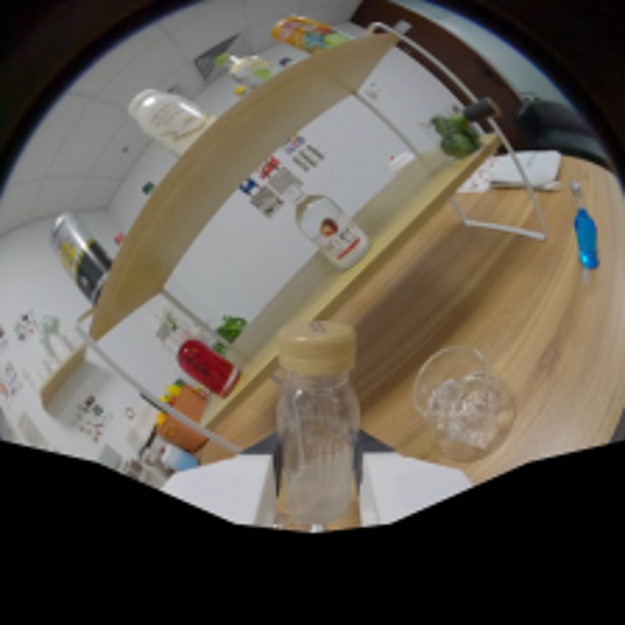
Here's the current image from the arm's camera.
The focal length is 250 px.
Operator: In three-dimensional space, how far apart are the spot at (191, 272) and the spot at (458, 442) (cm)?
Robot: 219.5 centimetres
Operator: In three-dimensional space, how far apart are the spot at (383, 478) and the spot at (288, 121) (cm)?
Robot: 33.8 centimetres
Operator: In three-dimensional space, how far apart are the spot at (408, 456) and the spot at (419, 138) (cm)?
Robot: 252.3 centimetres
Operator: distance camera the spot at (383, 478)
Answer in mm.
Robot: 70 millimetres
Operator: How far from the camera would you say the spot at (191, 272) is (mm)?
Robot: 1933 millimetres
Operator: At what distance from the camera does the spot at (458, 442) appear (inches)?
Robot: 5.5 inches
